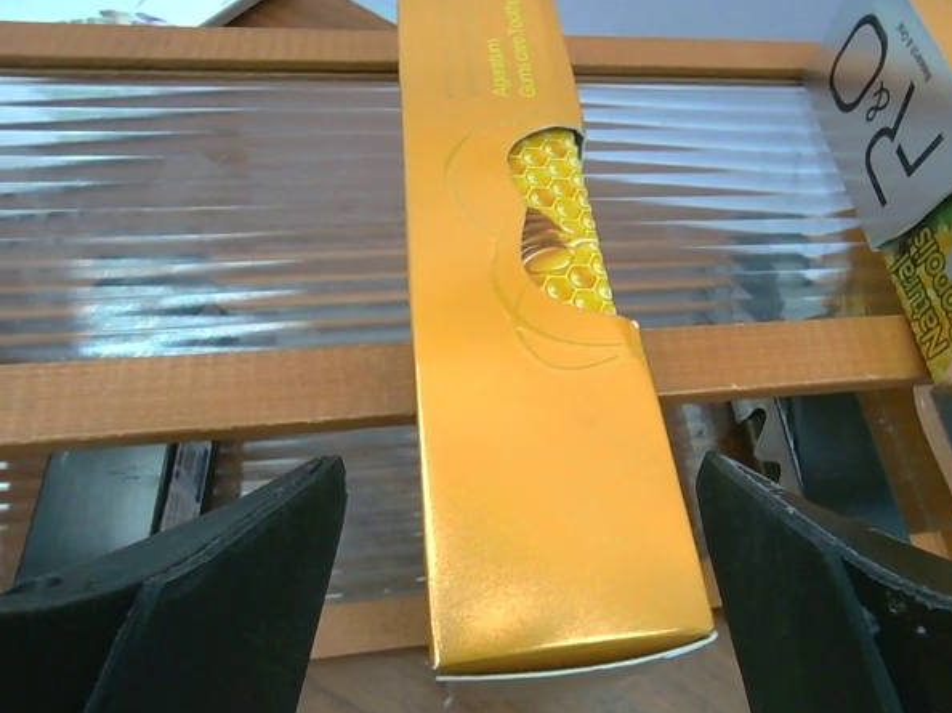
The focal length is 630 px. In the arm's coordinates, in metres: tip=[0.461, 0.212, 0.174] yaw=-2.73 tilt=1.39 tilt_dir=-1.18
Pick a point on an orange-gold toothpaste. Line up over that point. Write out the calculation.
Orange-gold toothpaste: at (537, 369)
Where the gripper would land: (519, 468)
Error right in the image: about -0.003 m
Error up in the image: about -0.004 m
Image right, in the arm's axes = (cos(yaw), sin(yaw)) = (cos(-2.73), sin(-2.73)) = (-0.916, -0.400)
Image up, in the arm's axes = (-sin(yaw), cos(yaw)) = (0.400, -0.916)
Move = error right * image right + error up * image up = -0.003 * (-0.916, -0.400) + (-0.004) * (0.400, -0.916) = (0.001, 0.005) m
Goal = tip + move = (0.461, 0.212) + (0.001, 0.005) = (0.462, 0.217) m
Length of the move = sqrt(0.001^2 + 0.005^2) = 0.005 m
Lined up to begin with (within 0.02 m)? 0.005 < 0.02, so yes
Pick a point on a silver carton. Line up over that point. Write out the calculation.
Silver carton: at (914, 175)
Where the gripper would land: (519, 468)
Error right in the image: about 0.107 m
Error up in the image: about 0.082 m
Image right, in the arm's axes = (cos(yaw), sin(yaw)) = (cos(-2.73), sin(-2.73)) = (-0.916, -0.400)
Image up, in the arm's axes = (-sin(yaw), cos(yaw)) = (0.400, -0.916)
Move = error right * image right + error up * image up = 0.107 * (-0.916, -0.400) + 0.082 * (0.400, -0.916) = (-0.065, -0.118) m
Goal = tip + move = (0.461, 0.212) + (-0.065, -0.118) = (0.396, 0.094) m
Length of the move = sqrt((-0.065)^2 + (-0.118)^2) = 0.135 m
Lined up to begin with (within 0.02 m)? 0.135 >= 0.02, so no
